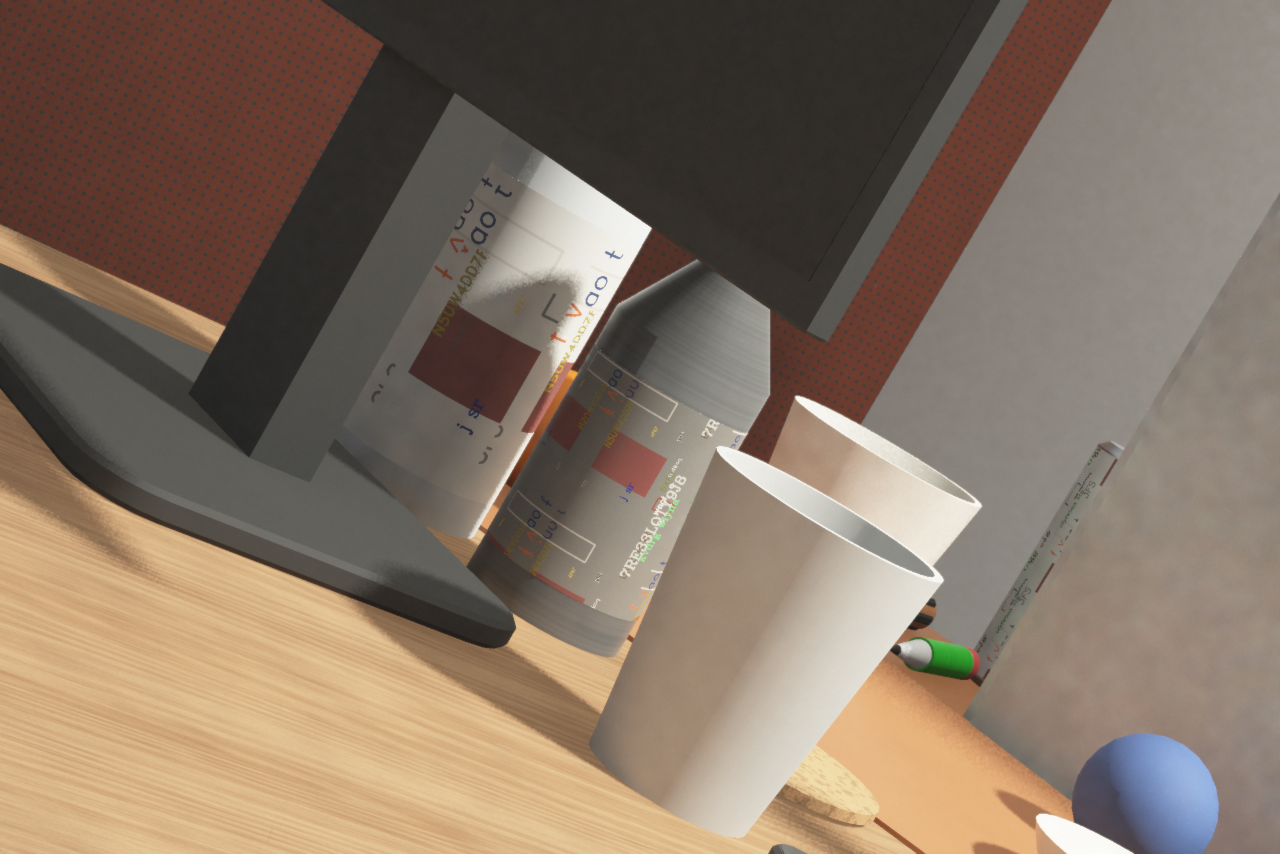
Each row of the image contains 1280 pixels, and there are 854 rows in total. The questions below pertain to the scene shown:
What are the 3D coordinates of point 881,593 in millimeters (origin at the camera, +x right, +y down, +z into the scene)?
(70, 48, 833)

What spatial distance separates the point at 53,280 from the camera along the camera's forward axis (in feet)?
3.60

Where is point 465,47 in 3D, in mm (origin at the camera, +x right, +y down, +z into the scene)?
(-55, -119, 908)

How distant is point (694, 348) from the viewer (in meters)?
0.97

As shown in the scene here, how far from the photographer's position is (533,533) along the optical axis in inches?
38.83

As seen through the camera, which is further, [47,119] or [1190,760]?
[47,119]

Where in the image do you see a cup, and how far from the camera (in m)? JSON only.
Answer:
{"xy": [753, 643], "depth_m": 0.834}

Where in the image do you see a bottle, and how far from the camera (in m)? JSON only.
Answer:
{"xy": [627, 458], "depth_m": 0.977}

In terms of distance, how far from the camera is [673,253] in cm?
417.7

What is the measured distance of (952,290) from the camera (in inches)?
104.30

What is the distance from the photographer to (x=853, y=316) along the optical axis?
4.29 m

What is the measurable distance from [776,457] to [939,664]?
0.17 m

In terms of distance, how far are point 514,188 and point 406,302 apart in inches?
3.99

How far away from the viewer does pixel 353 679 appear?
0.79m

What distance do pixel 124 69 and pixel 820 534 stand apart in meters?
3.17

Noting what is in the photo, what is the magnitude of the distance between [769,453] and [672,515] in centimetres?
333.7

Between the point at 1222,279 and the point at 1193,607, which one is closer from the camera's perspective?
the point at 1193,607

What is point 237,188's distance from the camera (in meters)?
3.96

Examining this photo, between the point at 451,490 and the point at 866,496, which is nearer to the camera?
the point at 451,490
